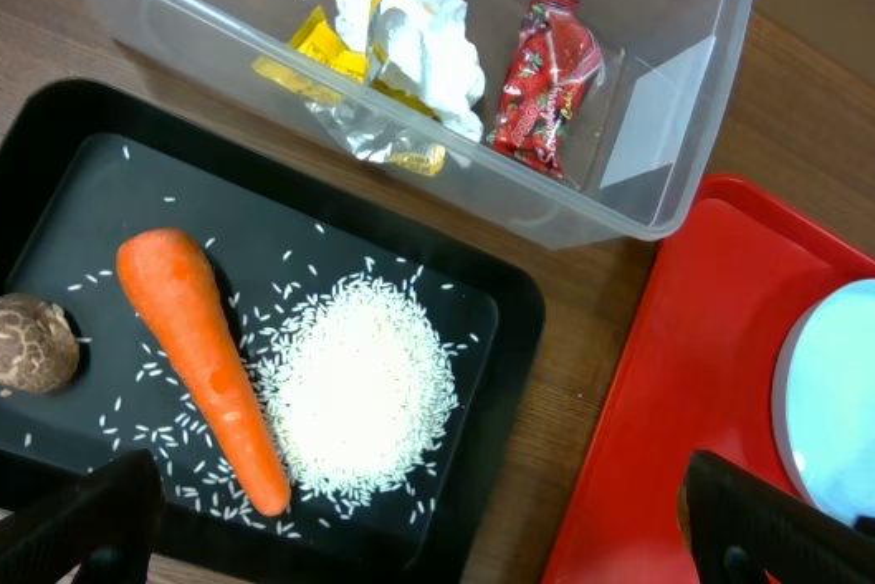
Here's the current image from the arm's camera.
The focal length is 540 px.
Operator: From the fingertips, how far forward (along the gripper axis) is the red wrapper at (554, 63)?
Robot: 27.8 cm.
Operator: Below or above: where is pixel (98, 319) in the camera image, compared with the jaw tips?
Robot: Pixel (98, 319) appears above the jaw tips in the camera image.
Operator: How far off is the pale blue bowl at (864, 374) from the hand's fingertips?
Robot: roughly 44.1 cm
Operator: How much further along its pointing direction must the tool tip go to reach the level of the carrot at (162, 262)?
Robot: That'd be 15.3 cm.
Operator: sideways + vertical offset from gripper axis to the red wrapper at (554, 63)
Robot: The sideways and vertical offset from the gripper's axis to the red wrapper at (554, 63) is 7.8 cm to the right and 5.2 cm up.
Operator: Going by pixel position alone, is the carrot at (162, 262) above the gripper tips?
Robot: Yes.
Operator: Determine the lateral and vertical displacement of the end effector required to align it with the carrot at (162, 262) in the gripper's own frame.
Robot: Aligning the claw with the carrot at (162, 262) in the gripper's own frame takes 11.9 cm to the left and 2.5 cm down.
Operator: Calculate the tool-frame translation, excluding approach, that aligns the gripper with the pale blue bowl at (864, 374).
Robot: Move 32.4 cm to the right and 15.8 cm down.
